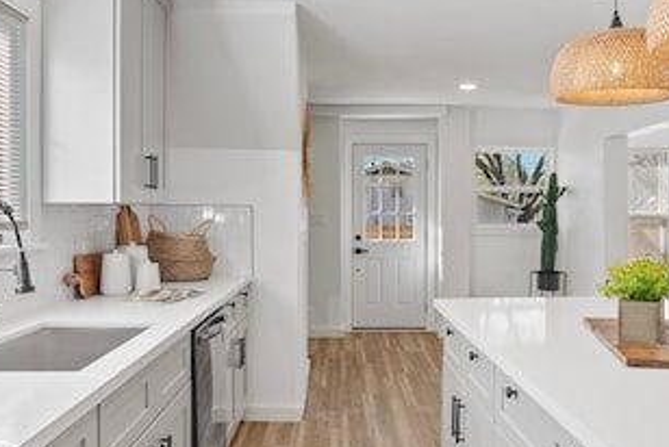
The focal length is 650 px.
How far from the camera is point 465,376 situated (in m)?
2.55

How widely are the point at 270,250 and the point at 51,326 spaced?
1.69m

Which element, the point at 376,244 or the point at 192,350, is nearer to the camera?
the point at 192,350

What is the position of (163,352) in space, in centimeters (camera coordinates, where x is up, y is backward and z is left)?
(-42, -215, 55)

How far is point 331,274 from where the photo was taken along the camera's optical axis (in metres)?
6.93

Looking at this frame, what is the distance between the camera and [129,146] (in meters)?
2.91

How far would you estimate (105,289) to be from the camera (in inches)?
125

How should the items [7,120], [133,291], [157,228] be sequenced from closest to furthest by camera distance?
[7,120] < [133,291] < [157,228]

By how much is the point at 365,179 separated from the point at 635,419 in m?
5.85

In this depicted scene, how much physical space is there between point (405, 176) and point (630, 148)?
292 centimetres

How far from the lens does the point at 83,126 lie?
108 inches

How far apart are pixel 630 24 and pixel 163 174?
2.96 metres

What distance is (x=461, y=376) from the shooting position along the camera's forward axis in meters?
2.63

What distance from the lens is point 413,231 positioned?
7.13m

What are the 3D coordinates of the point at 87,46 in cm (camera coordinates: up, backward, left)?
(74, -275, 103)

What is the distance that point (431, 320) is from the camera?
7134mm

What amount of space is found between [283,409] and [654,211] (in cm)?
578

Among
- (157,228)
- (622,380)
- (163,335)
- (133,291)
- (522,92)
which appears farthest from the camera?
(522,92)

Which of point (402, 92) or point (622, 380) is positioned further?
point (402, 92)

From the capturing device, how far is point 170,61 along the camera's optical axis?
3682 millimetres

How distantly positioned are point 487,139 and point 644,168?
217 cm

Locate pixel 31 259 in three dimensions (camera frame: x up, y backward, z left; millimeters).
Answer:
(-143, -2671, 1218)

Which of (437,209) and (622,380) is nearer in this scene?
(622,380)
